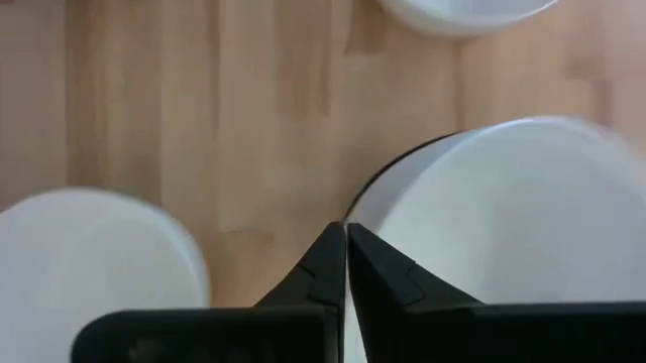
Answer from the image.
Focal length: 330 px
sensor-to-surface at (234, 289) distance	0.260m
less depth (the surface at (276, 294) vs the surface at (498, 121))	the surface at (276, 294)
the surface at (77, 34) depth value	0.261m
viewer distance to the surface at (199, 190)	0.260m
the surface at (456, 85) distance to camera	0.254m
